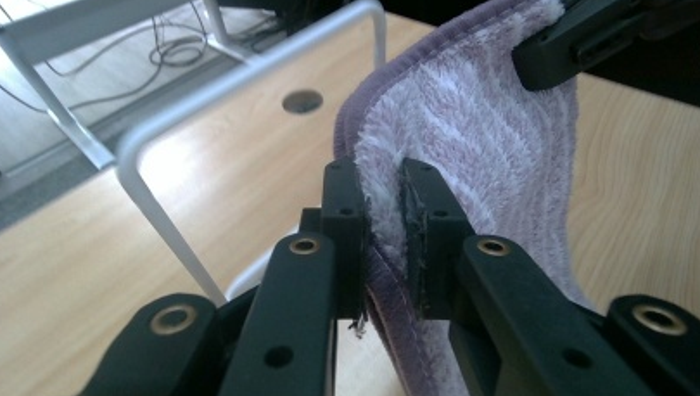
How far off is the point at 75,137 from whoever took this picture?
around 137.4 cm
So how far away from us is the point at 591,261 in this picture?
around 29.4 cm
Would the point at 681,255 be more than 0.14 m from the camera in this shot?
yes
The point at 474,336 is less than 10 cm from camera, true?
yes
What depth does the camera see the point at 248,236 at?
around 32.8 cm
